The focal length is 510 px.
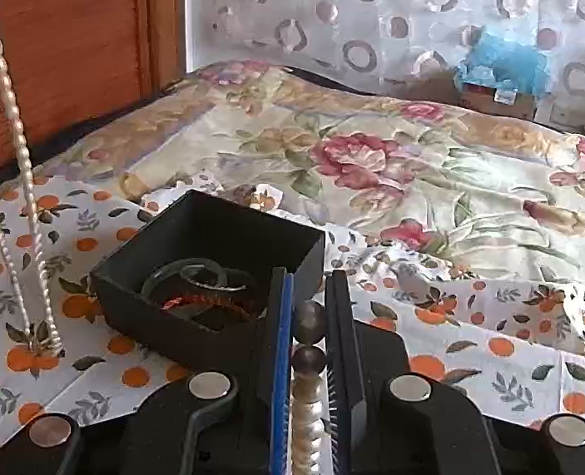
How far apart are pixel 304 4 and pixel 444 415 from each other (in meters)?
2.230

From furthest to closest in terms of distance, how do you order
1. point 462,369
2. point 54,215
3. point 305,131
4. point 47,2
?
point 305,131
point 47,2
point 54,215
point 462,369

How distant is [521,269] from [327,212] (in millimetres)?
387

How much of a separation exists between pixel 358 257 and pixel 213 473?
801 millimetres

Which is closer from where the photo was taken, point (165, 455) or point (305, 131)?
point (165, 455)

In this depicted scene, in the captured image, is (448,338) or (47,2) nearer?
(448,338)

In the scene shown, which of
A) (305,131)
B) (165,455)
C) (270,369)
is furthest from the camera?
(305,131)

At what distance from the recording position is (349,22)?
2.018 metres

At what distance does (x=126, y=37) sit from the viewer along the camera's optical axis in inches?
50.92

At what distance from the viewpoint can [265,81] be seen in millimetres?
1470

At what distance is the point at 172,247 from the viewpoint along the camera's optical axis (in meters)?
0.425

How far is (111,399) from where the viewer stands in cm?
32.7

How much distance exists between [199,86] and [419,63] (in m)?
1.040

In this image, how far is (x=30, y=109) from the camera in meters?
1.066

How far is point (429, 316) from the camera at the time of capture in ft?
1.287

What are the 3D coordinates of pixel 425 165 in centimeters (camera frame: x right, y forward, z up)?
(31.4, 117.1, 16.6)

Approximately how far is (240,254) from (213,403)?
34.9cm

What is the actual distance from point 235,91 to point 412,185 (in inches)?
24.18

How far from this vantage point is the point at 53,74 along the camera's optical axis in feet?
3.615

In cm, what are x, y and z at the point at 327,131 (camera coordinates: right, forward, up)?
(9.1, 131.3, 27.6)

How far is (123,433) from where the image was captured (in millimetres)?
72

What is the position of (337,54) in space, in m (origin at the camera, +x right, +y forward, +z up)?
(0.195, 2.125, 0.793)

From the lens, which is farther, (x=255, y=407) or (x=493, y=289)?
(x=493, y=289)
